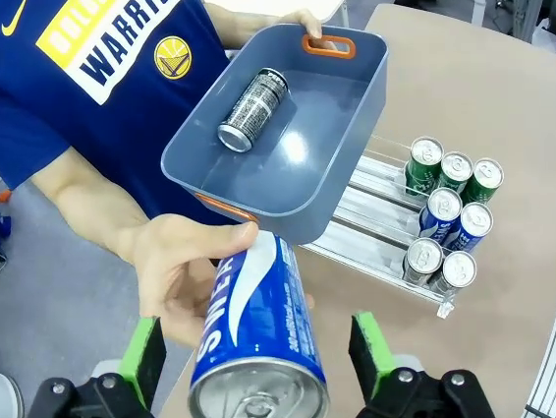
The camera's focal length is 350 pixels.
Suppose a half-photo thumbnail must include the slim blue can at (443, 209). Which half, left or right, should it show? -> right
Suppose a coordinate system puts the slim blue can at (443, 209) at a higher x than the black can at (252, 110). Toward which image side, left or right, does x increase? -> right
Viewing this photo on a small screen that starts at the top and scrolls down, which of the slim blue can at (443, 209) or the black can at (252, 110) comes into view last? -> the slim blue can
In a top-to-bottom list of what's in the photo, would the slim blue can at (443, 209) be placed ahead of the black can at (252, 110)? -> no
